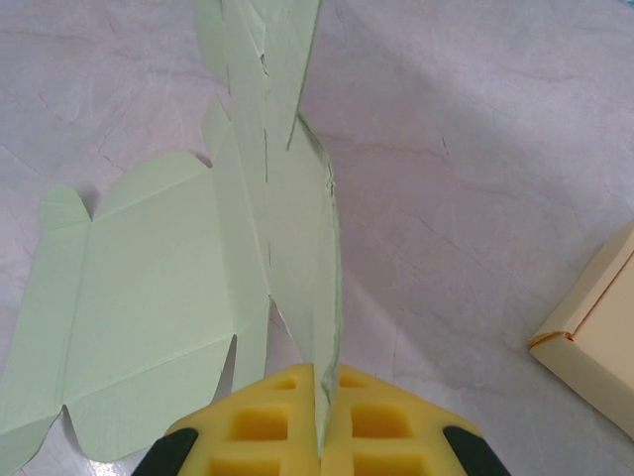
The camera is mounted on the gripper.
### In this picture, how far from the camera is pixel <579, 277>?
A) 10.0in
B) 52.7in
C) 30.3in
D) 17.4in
A

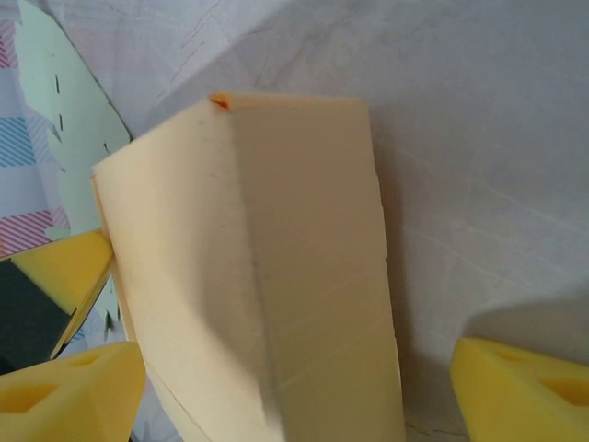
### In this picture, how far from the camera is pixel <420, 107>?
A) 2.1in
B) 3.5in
B

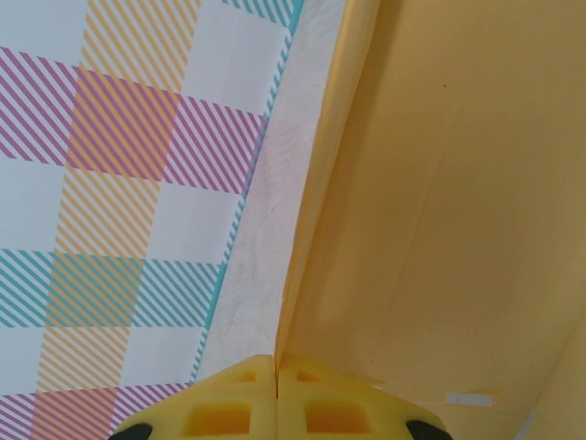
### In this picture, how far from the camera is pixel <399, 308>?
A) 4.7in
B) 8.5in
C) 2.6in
A

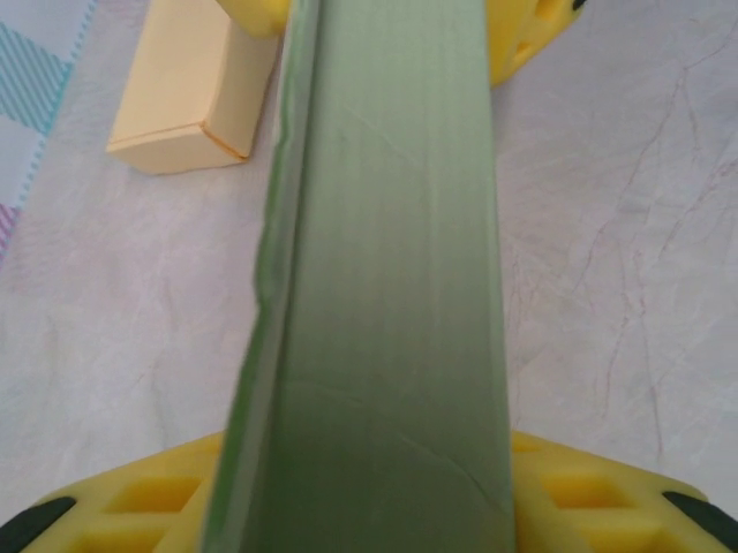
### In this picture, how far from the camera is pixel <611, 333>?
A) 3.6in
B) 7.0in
B

